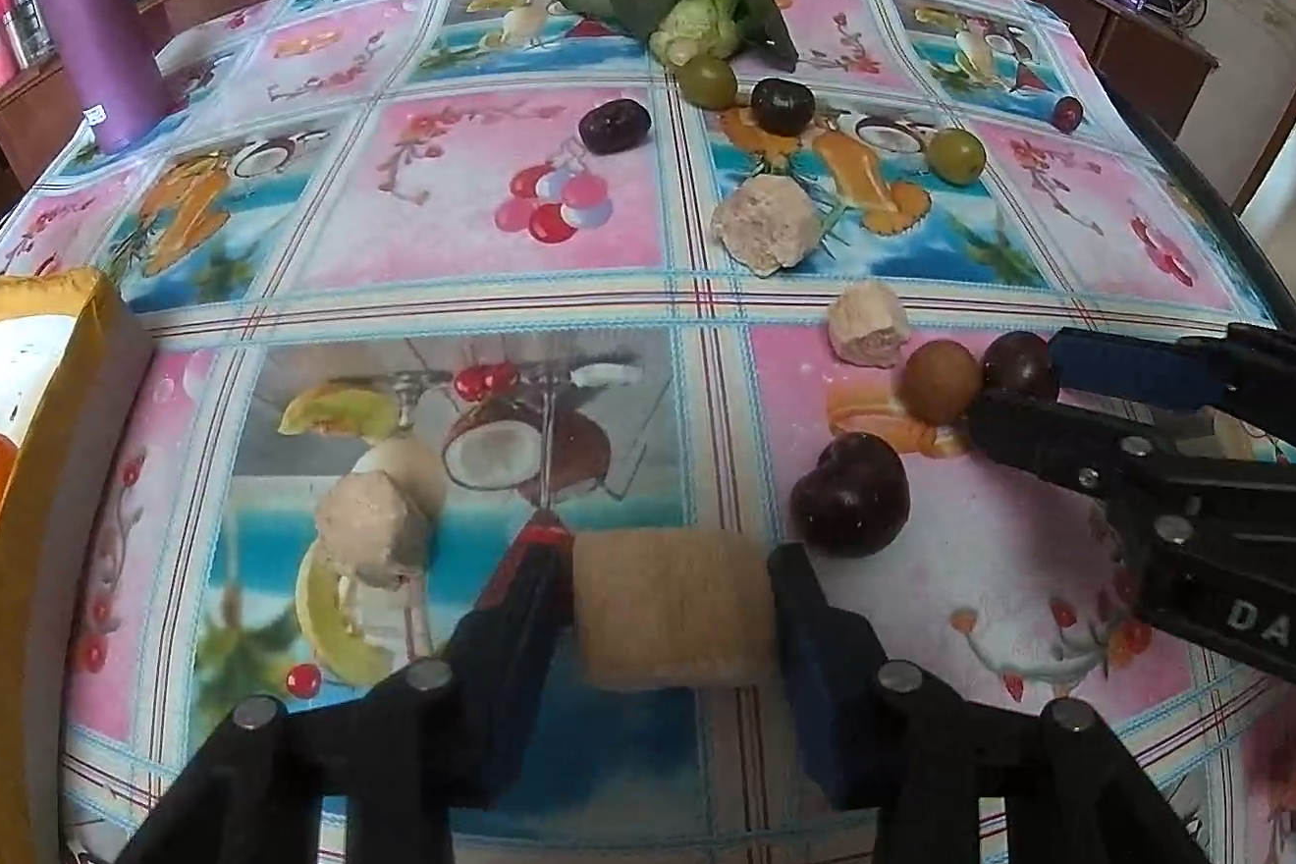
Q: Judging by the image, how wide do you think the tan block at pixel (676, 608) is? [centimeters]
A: The real-world width of the tan block at pixel (676, 608) is close to 3 centimeters.
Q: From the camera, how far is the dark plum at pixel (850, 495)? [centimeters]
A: The dark plum at pixel (850, 495) appears at a camera distance of 12 centimeters.
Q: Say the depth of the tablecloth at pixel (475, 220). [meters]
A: The depth of the tablecloth at pixel (475, 220) is 0.19 meters.
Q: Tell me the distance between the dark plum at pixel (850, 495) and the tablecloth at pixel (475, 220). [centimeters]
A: The straight-line distance between the dark plum at pixel (850, 495) and the tablecloth at pixel (475, 220) is 15 centimeters.
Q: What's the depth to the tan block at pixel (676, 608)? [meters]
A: Along the camera's viewing axis, the tan block at pixel (676, 608) is 0.10 meters out.
